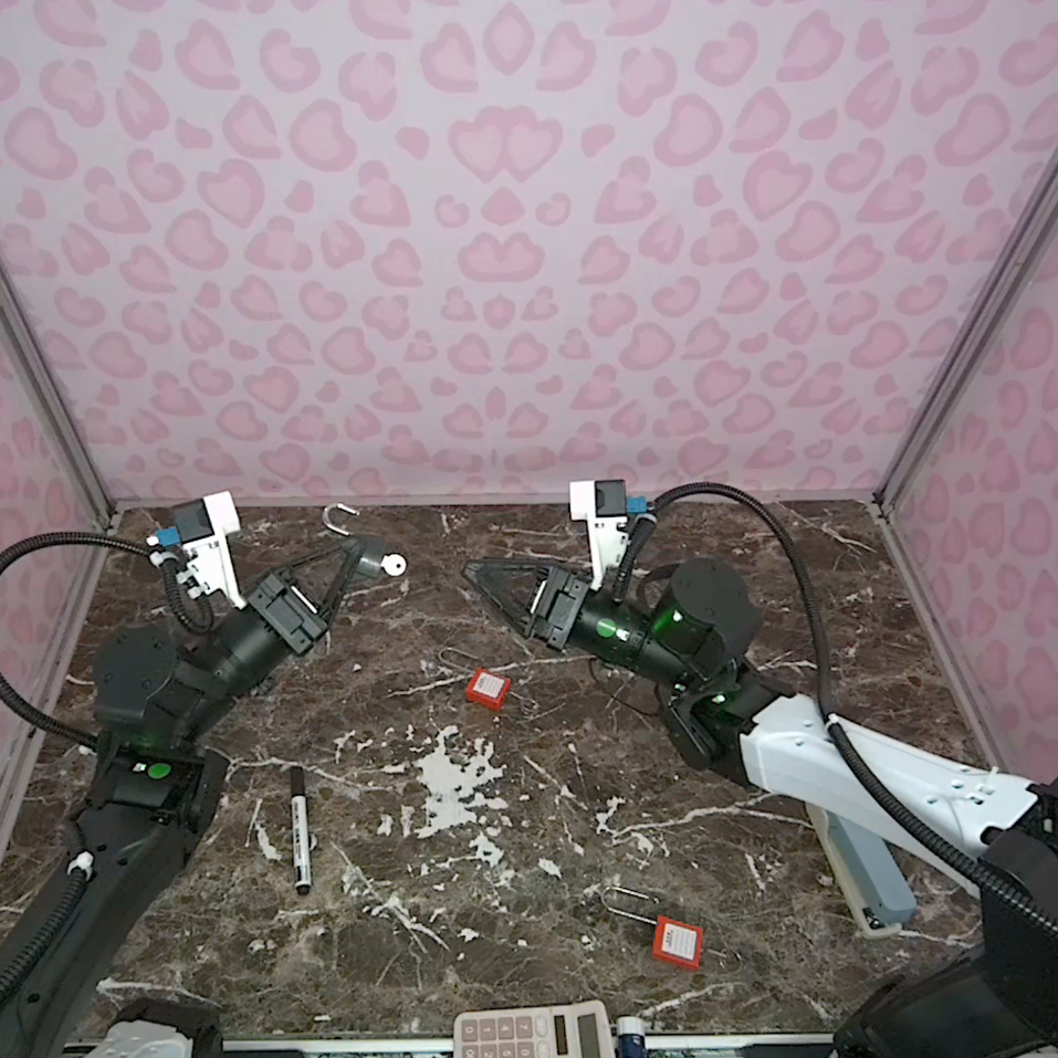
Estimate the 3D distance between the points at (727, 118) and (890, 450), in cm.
56.5
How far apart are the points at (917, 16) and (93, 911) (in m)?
1.034
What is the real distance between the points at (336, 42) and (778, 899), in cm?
97.6
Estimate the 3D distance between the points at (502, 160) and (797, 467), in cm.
63.4
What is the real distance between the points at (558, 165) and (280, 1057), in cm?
94.6
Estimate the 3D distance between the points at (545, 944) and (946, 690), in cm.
59.8
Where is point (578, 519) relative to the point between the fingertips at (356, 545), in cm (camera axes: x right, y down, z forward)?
18.3, -2.2, 0.5
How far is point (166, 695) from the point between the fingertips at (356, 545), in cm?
20.2
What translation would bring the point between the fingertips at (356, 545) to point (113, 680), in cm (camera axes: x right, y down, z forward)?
-14.2, 9.2, -14.0
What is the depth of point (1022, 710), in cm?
100.6
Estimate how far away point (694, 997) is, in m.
0.803
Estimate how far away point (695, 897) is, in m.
0.862
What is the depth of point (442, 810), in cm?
92.2
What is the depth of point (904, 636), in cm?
107.4
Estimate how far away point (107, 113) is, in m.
0.860
